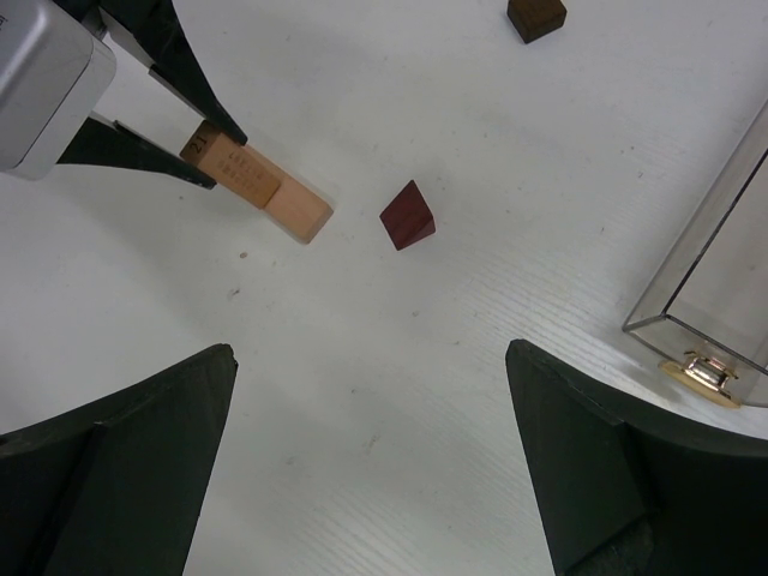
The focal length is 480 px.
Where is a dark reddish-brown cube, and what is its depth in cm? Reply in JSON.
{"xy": [406, 219], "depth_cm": 30.6}
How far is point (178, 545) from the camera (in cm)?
10.8
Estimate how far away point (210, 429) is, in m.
0.13
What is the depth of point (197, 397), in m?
0.12
